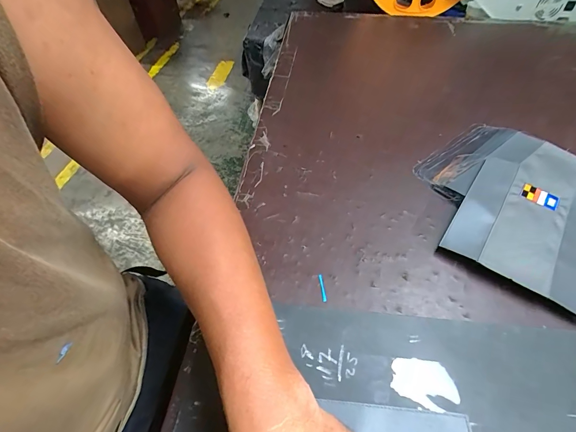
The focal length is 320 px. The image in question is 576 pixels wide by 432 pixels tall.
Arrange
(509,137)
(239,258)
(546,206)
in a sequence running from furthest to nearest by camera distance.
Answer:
(509,137) > (546,206) > (239,258)

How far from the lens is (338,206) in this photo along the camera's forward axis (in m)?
0.481

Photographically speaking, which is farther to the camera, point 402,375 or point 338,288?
point 338,288

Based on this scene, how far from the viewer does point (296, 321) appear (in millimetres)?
364

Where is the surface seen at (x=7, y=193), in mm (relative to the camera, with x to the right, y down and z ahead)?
(-160, -13, 193)

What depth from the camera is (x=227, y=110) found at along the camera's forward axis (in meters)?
2.097

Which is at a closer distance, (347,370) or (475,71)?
(347,370)

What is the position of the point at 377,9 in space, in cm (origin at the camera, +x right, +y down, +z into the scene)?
(30.9, -71.3, 110.1)

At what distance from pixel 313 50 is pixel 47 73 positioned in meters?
1.002

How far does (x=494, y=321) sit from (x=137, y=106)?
1.374 ft

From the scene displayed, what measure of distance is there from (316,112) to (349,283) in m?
1.003

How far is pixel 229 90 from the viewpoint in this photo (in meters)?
2.292

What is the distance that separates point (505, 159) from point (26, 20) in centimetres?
60.0

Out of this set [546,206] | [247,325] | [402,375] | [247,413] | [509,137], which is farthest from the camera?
[509,137]

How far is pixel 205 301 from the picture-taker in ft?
0.844

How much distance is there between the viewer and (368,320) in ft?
1.193

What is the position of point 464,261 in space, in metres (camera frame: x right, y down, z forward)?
(0.224, 0.058, 0.397)

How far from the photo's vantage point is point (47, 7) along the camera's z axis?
179mm

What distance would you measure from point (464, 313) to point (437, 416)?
0.120 metres

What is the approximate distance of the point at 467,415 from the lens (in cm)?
29.9

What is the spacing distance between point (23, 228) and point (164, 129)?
0.420 ft

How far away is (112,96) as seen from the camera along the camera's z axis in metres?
0.229

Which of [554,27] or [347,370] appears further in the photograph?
[554,27]
